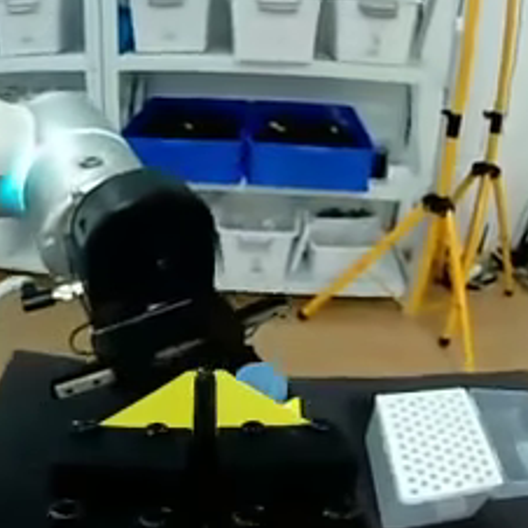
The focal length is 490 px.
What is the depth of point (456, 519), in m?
0.355
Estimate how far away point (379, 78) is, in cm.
149.5
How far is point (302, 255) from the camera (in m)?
1.913
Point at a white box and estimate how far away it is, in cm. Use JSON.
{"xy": [169, 12], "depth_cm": 150.9}
